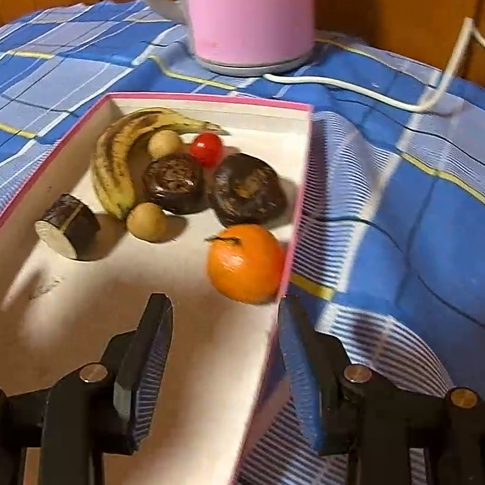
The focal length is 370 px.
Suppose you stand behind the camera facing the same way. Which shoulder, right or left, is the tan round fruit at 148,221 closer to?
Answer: left
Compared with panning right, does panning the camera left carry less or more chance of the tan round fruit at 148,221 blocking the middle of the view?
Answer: more
